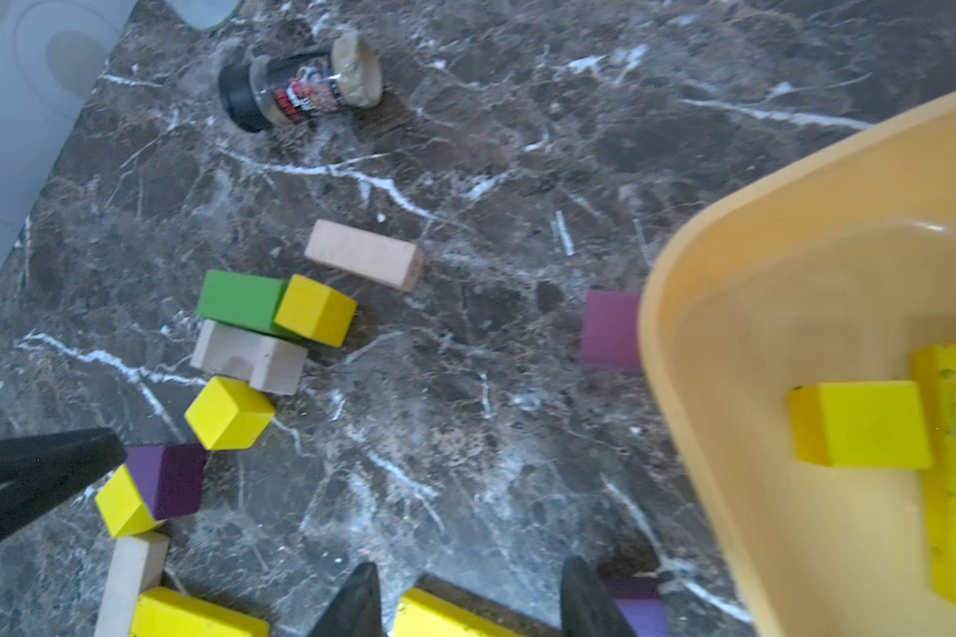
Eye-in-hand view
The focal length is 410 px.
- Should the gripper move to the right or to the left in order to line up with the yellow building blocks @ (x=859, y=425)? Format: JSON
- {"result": "right"}
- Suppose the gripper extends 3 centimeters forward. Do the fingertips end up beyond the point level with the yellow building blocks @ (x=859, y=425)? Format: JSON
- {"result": false}
